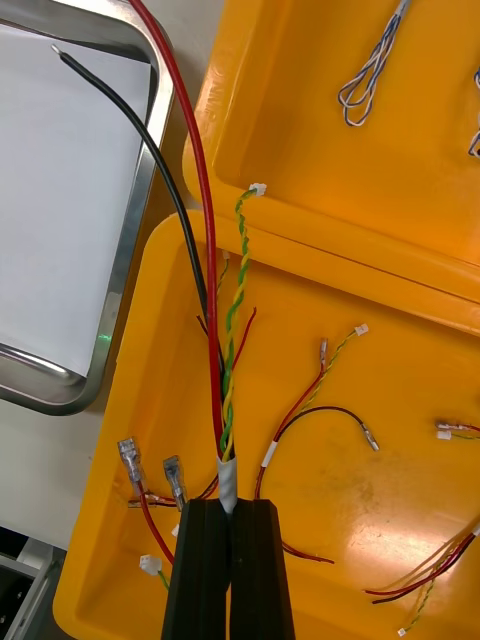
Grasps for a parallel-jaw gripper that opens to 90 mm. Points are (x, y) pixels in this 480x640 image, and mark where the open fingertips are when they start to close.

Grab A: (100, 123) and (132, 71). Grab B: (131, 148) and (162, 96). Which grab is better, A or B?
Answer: A

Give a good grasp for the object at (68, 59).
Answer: [[88, 108], [112, 61]]

